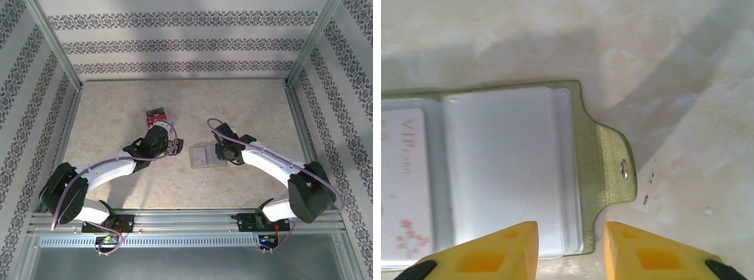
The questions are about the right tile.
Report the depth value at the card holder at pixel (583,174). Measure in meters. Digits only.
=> 0.152
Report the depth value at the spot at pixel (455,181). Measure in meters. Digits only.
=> 0.147
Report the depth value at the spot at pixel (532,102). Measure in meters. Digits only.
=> 0.148
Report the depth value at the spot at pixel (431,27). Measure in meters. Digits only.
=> 0.156
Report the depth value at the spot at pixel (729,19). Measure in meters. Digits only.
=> 0.156
